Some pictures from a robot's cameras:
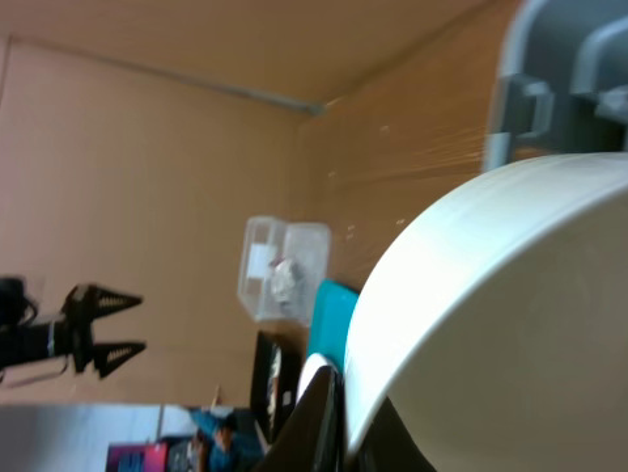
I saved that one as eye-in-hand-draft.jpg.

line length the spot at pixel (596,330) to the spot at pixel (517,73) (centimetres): 12.7
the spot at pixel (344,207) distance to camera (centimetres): 69.9
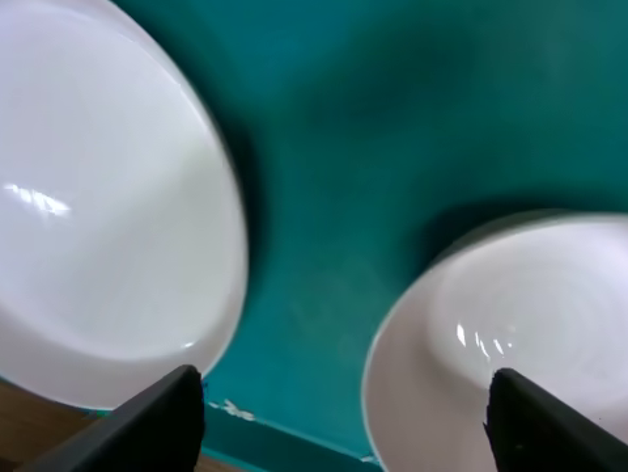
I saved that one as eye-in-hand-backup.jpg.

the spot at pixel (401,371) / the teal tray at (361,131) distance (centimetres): 9.0
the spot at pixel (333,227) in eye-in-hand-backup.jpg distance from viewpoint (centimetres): 16.5
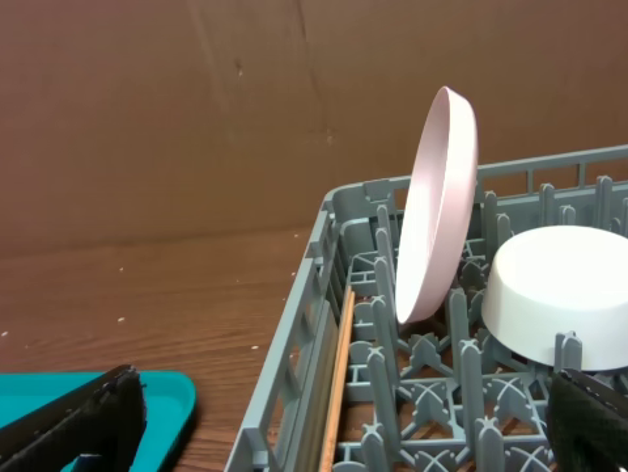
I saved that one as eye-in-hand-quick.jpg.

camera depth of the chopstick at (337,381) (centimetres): 31.6
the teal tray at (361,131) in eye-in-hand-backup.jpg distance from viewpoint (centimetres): 15.0
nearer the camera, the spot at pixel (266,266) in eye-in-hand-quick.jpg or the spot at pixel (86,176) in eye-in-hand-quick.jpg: spot at pixel (266,266) in eye-in-hand-quick.jpg
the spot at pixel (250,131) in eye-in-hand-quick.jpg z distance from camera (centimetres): 61.6
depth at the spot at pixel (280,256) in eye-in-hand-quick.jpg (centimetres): 58.6
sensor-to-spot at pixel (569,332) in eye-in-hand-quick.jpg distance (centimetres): 24.2
